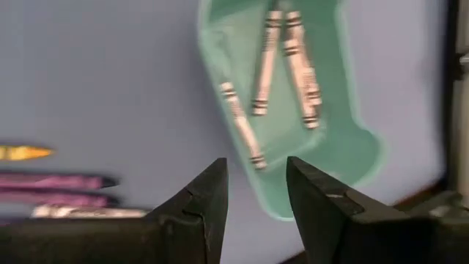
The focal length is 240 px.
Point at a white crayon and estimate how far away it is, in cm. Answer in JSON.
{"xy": [242, 122], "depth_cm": 18.8}
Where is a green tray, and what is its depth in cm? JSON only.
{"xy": [339, 147], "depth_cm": 20.7}
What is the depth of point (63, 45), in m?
0.147
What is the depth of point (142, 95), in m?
0.169
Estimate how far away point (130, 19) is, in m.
0.156
